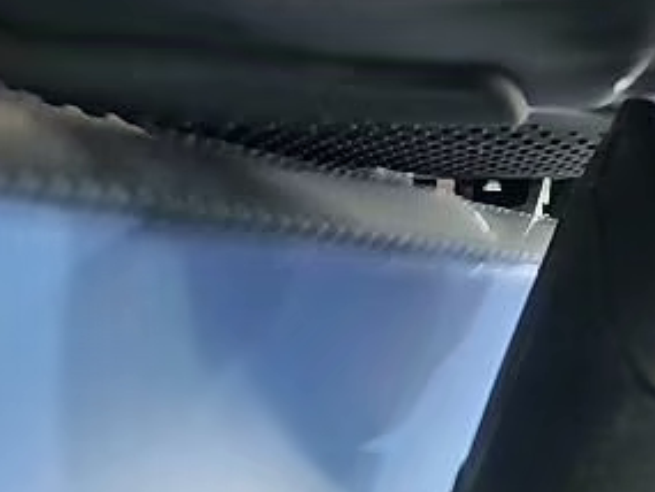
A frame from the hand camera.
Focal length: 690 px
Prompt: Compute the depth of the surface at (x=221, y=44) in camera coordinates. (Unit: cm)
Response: ~6.0cm

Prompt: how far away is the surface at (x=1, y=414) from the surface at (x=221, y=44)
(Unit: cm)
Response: ~7.5cm

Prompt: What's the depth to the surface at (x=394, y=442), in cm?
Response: ~12.9cm

